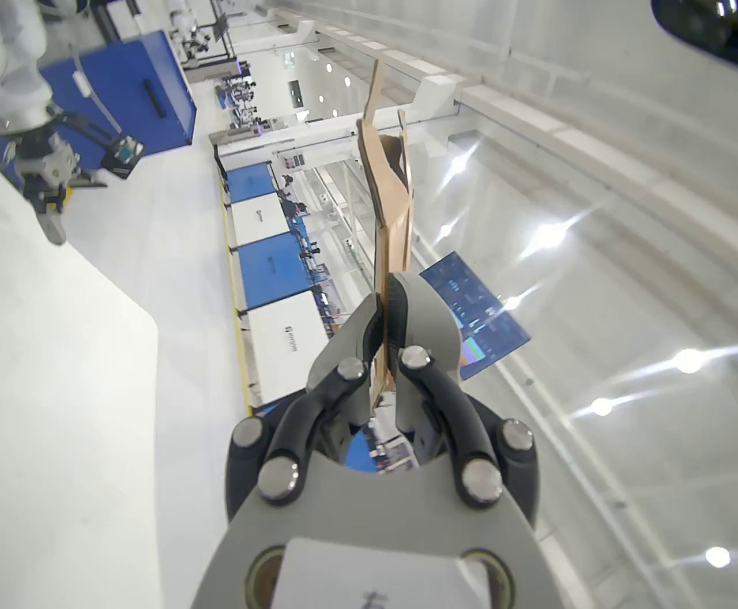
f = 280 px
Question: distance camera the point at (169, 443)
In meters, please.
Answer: 1.649 meters.

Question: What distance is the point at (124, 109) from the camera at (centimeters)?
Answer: 101.9 centimeters.

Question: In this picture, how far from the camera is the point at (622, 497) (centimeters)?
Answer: 341.2 centimeters.

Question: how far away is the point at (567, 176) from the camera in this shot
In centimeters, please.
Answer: 359.2 centimeters.

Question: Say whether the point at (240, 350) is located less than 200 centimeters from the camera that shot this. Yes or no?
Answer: No.

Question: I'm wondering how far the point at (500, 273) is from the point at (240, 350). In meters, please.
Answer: 4.244 meters.

